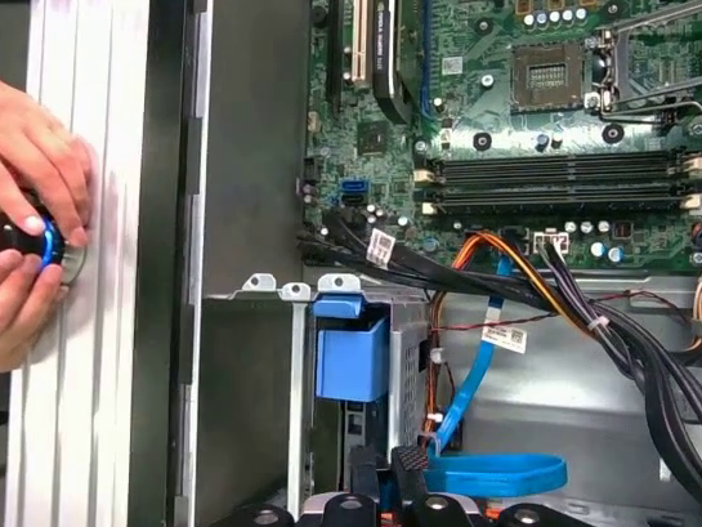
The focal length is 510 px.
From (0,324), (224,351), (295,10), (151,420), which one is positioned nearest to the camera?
(151,420)

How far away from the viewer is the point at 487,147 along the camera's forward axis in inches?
12.61

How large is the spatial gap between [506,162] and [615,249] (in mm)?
79

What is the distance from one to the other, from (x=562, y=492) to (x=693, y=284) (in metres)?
0.147

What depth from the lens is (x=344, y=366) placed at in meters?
0.194

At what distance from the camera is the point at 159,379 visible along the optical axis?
0.200 m

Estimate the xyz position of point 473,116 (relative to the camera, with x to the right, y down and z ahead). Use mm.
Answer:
(78, -93, 326)

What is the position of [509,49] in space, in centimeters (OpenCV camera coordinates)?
(9.9, -13.4, 32.1)

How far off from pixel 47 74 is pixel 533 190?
443mm

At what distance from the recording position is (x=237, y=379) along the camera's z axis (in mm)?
269

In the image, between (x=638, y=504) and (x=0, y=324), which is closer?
(x=638, y=504)

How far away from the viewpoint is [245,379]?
0.278m

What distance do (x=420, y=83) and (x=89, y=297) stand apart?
324 mm

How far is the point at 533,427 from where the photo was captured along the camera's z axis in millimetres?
319

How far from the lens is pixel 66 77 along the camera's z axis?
46.2cm

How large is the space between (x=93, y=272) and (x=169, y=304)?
10.99 inches

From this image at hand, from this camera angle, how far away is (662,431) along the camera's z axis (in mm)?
196

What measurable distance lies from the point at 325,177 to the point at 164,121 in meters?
0.158

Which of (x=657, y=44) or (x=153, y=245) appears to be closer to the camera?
(x=153, y=245)

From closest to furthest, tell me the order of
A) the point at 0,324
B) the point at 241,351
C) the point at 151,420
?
the point at 151,420, the point at 241,351, the point at 0,324

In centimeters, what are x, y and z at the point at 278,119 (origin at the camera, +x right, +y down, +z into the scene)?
(-4.3, -8.7, 30.8)

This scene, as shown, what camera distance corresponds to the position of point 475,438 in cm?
32.9

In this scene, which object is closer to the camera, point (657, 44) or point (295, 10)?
point (657, 44)
